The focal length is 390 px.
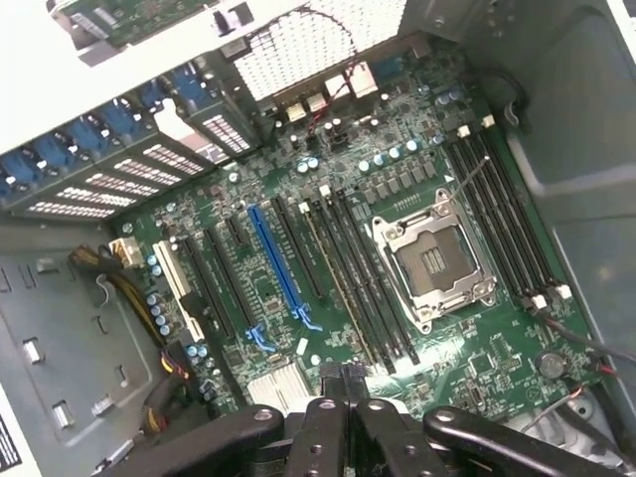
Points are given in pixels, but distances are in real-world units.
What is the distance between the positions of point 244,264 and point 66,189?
0.458 feet

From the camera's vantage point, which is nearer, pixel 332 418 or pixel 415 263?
pixel 332 418

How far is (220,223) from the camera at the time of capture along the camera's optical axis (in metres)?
0.33

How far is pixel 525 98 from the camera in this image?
0.899ft

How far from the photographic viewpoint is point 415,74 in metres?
0.32

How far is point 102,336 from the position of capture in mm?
272

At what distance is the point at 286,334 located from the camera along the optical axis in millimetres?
325

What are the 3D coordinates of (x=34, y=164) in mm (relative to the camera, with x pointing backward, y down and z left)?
(-213, -43, 155)

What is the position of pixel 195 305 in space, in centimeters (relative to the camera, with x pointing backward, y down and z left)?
(-31.0, 4.9, 9.7)

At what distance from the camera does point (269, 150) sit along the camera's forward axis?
0.33 m

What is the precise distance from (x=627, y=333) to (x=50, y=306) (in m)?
0.38

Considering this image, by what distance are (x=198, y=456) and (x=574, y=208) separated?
287 millimetres

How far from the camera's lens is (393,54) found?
30.3cm

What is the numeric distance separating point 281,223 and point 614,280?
23.9cm

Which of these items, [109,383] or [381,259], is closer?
[109,383]

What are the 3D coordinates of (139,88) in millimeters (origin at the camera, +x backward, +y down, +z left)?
(-204, -81, 93)

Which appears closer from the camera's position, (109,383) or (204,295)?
(109,383)

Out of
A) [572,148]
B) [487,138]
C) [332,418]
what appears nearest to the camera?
[332,418]

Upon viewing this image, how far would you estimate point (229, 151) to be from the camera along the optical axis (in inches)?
11.92

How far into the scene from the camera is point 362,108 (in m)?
0.32

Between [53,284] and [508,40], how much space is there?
0.34 meters

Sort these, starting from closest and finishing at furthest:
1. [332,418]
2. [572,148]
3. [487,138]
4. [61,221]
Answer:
1. [332,418]
2. [572,148]
3. [61,221]
4. [487,138]

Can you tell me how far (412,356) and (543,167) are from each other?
0.571 feet
